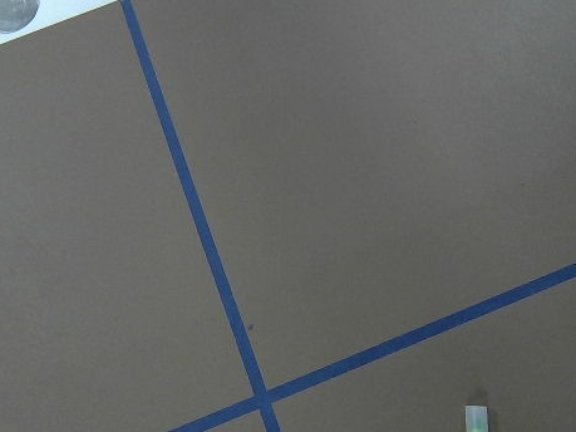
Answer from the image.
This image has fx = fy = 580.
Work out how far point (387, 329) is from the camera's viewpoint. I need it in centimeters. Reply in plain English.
Looks like 45.1 centimeters.
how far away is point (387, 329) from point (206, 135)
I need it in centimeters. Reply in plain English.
They're about 23.1 centimeters apart.
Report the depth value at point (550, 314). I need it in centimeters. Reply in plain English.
43.9 centimeters from the camera.
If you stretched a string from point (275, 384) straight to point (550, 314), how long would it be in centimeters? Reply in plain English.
Somewhere around 21.9 centimeters.
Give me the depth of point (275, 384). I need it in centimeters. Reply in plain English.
Somewhere near 44.9 centimeters.
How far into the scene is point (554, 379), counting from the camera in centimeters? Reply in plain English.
Estimated at 42.4 centimeters.
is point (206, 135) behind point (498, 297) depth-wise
Yes
